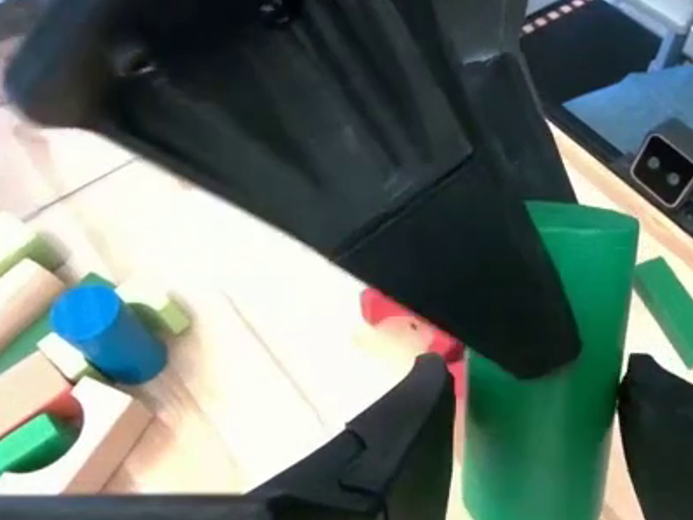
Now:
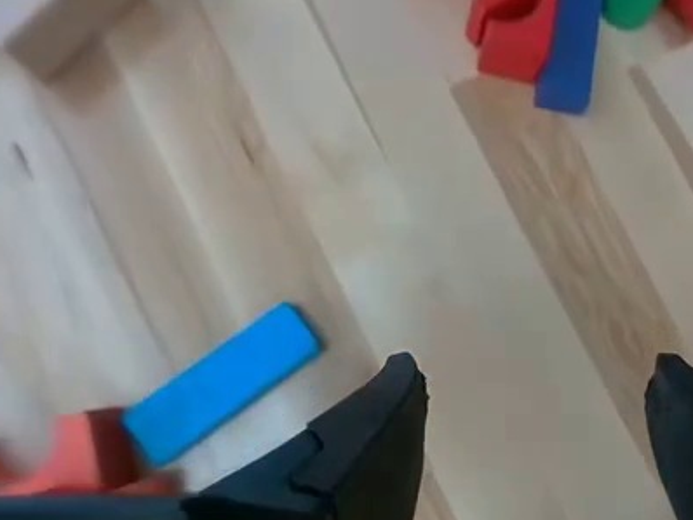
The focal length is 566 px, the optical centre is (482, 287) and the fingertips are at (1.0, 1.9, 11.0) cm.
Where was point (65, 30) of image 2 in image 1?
[98, 472]
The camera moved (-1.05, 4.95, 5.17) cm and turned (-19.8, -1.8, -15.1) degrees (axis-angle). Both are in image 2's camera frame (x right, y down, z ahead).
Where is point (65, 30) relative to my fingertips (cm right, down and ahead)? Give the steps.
Match in image 1: (98, 472)
Lens distortion: small
Corrected for the turn = (98, 472) rotated by (19.8, 1.8, 15.1) degrees = (123, 172)
Shift in y = 172 - 30 = 142 px
Pixels from centre = 172 - 287 = -115 px
Depth = (focal length × move down - pixels from centre × move ahead) / shift = (566 × 4.95 - (-115) × 5.17) / 142 = (2801.7 - (-594.55)) / 142 = 3396.25 / 142 = 23.9 cm
Right of the camera ≈ -17.9 cm
Down from the camera ≈ -11.0 cm
From the fingertips = (right, down, depth) - fingertips = (-17.9, -11.0, 23.9) - (1.0, 1.9, 11.0) = (-18.9, -12.9, 12.9) cm
If I closed now, would that point be between the fingertips? no
